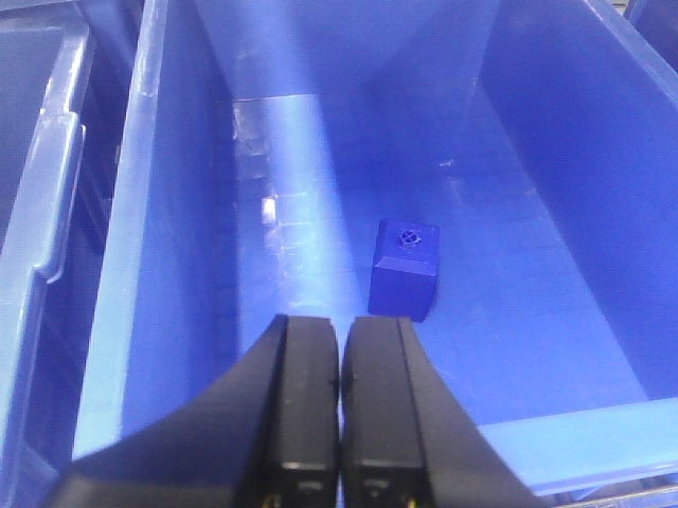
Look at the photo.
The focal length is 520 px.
[request] Depth reading at the point at <504, 17>? Report lengths in metres. Return JSON.
[reply] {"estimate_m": 0.523}
[request] What's the z-distance of the point at <92, 269> from the camera? Report lengths in metres. Return JSON.
[reply] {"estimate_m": 0.326}
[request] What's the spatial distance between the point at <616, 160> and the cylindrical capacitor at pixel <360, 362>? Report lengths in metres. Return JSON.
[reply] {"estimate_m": null}
[request] As seen in the photo, which lies farther from the camera: the small blue cube or the point at <580, 479>? Return JSON.
[reply] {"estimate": "small blue cube"}
